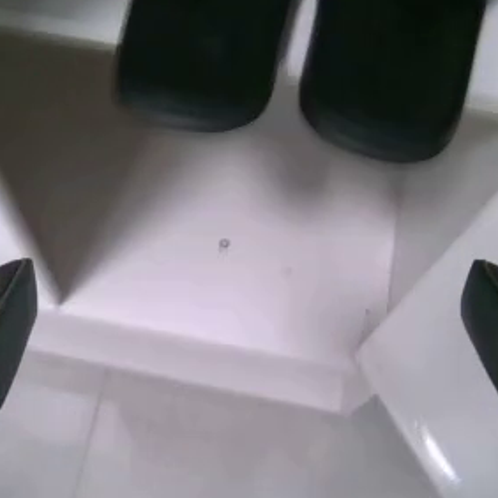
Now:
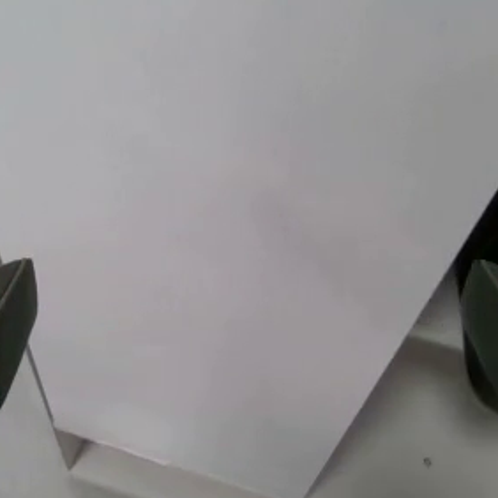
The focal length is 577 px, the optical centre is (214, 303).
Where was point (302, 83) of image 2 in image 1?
out of view
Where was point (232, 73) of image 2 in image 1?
out of view
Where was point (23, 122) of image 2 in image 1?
out of view
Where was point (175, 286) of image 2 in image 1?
out of view
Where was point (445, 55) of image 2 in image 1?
out of view
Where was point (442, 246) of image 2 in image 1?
out of view
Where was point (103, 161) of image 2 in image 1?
out of view
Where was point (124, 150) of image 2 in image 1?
out of view
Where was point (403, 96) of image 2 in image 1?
out of view
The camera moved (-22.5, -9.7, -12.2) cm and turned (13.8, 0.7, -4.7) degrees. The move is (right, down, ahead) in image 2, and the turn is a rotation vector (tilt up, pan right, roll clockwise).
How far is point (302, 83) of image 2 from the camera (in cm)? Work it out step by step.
Same point in image 1: out of view, so can't triangulate
Estimated depth ≈ 24.5 cm
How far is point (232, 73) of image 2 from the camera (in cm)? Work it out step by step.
Same point in image 1: out of view, so can't triangulate
Estimated depth ≈ 25.1 cm
